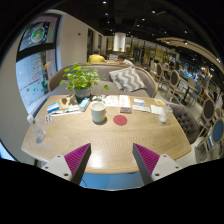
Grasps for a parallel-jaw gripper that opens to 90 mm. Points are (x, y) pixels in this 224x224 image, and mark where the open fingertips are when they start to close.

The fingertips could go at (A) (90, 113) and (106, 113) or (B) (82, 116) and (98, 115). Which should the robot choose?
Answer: A

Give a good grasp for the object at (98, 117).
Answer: [[90, 114], [106, 113]]

